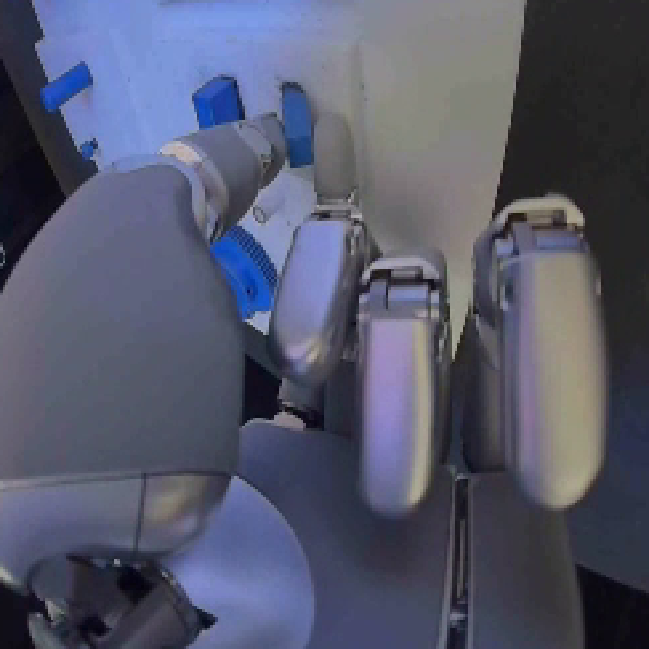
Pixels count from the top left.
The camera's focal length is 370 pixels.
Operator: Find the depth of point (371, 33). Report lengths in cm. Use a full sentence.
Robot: From the lens, point (371, 33) is about 10.5 centimetres away.
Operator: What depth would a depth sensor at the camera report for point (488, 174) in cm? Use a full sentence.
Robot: Point (488, 174) sits 12.0 centimetres from the camera.
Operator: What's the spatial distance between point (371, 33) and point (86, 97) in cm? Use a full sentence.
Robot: The straight-line distance between point (371, 33) and point (86, 97) is 25.8 centimetres.
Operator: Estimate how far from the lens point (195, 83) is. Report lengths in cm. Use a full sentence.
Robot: The photo places point (195, 83) at a depth of 15.7 centimetres.
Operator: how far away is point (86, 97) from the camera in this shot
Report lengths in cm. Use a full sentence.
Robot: The estimated depth of point (86, 97) from the camera is 23.0 centimetres.
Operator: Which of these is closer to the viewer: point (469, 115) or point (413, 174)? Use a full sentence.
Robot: In this photo, of point (469, 115) and point (413, 174), the one closer to the camera is point (469, 115).
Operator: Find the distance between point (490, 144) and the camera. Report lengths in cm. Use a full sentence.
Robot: From the viewpoint of this photo, point (490, 144) is 11.2 centimetres away.
